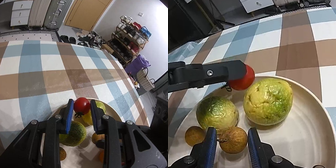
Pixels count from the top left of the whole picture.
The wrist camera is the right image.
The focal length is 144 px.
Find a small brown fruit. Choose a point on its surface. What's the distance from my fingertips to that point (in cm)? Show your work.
Where the fingertips would meet: at (232, 137), depth ~ 12.9 cm
Small brown fruit: at (233, 139), depth ~ 11.9 cm
Forward = object depth - fingertip depth = 11.9 - 12.9 = -1.0 cm
Right of the fingertips ~ 0.1 cm
Down from the fingertips ~ 0.0 cm
Distance = sqrt(forward**2 + right**2 + down**2) = sqrt((-1.0)**2 + 0.1**2 + 0.0**2) = 1.0 cm
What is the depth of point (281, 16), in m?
0.306
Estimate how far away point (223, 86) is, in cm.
19.6
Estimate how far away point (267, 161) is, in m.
0.079
